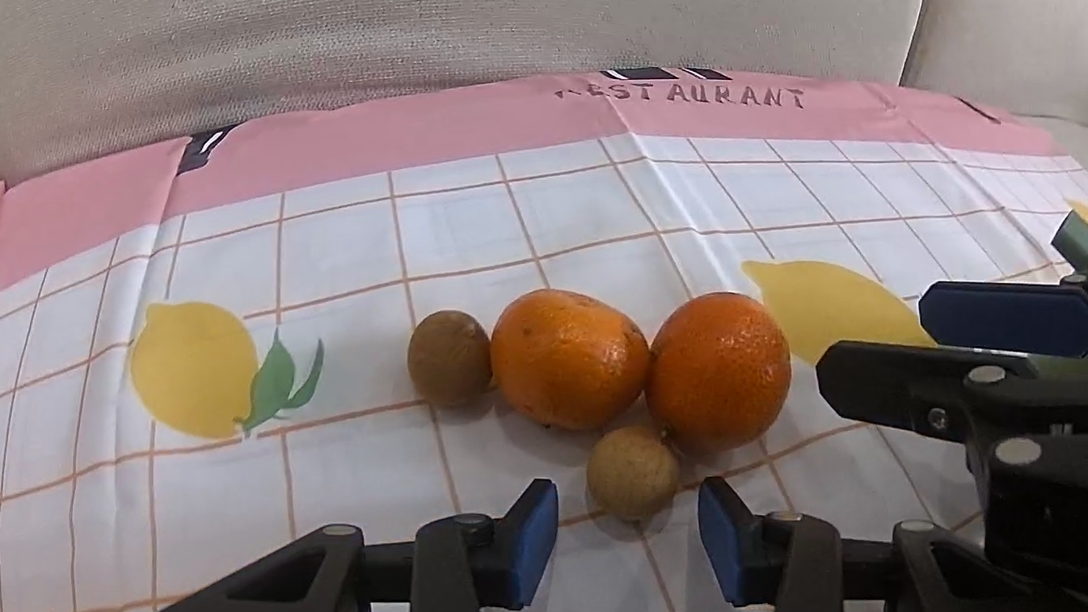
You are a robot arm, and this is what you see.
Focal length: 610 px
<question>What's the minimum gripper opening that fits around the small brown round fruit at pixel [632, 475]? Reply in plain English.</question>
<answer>2.5 cm, roughly.</answer>
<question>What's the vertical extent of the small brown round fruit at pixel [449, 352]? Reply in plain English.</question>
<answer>Its top is 2.3 cm up.</answer>
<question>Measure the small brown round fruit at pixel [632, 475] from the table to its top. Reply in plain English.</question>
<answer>I'd say 2.2 cm.</answer>
